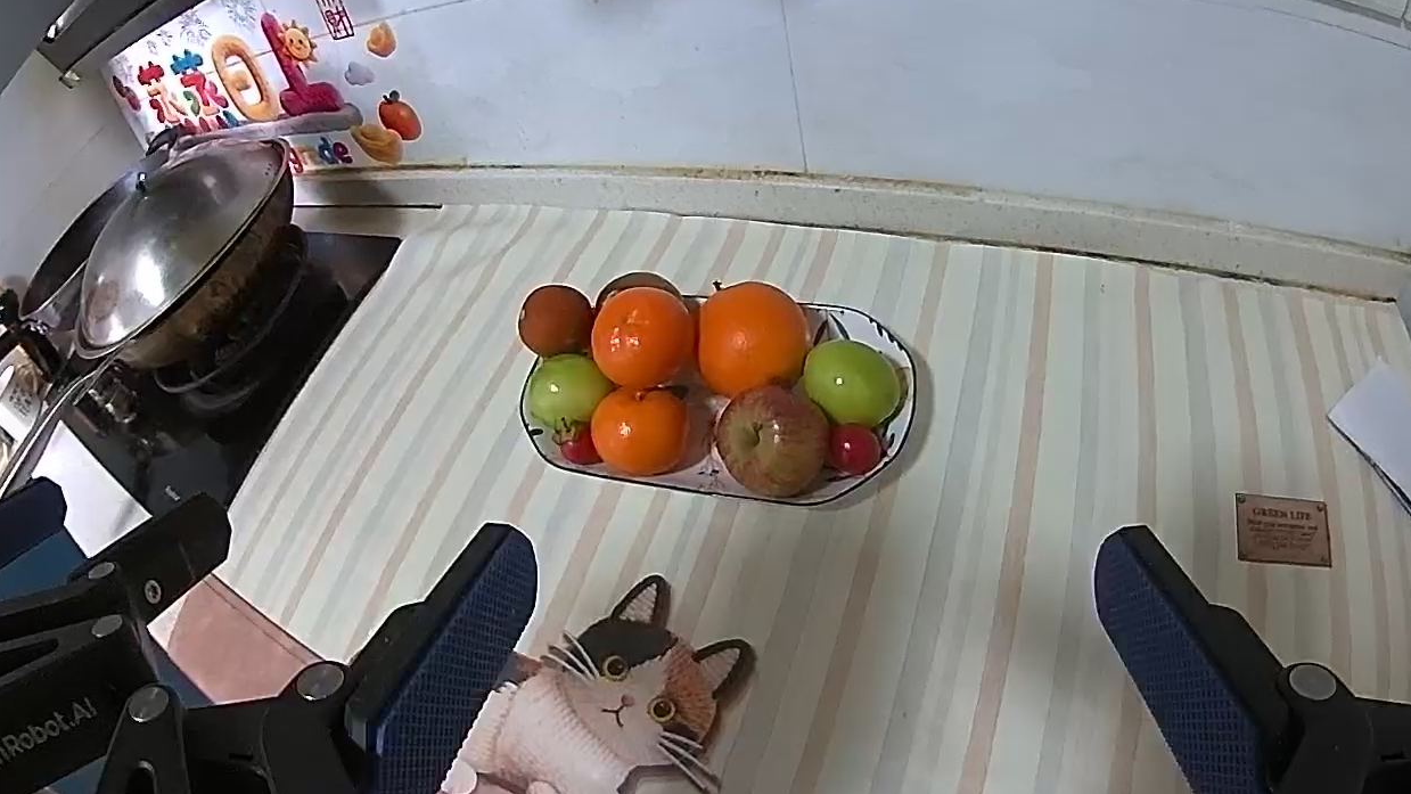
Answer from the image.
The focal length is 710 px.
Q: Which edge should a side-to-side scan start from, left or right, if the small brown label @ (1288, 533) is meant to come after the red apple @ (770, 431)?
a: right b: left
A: b
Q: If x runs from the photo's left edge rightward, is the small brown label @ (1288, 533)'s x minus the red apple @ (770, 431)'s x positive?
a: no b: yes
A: b
